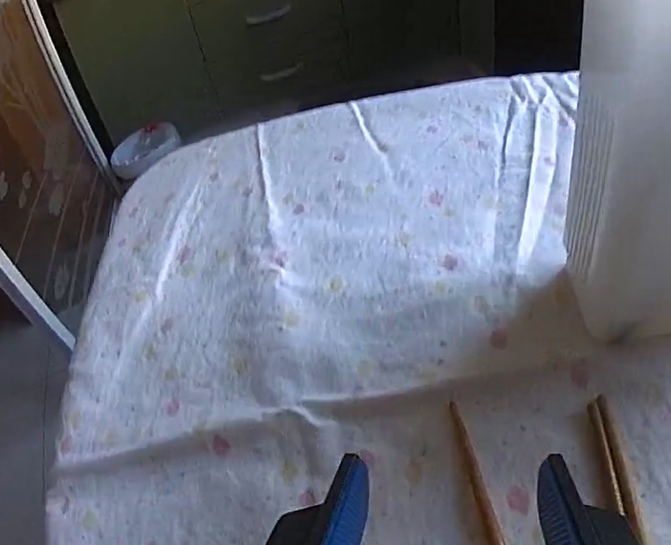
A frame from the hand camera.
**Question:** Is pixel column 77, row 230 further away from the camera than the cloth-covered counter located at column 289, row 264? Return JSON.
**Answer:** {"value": true}

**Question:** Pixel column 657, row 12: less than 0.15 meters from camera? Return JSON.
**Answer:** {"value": true}

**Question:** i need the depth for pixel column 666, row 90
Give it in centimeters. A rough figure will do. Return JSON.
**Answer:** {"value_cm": 11}

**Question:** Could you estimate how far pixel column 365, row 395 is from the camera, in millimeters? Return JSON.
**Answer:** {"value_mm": 201}

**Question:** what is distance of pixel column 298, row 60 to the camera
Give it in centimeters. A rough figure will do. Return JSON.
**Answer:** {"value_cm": 170}

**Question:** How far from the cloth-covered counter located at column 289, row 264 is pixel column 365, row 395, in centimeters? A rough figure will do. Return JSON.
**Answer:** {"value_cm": 9}

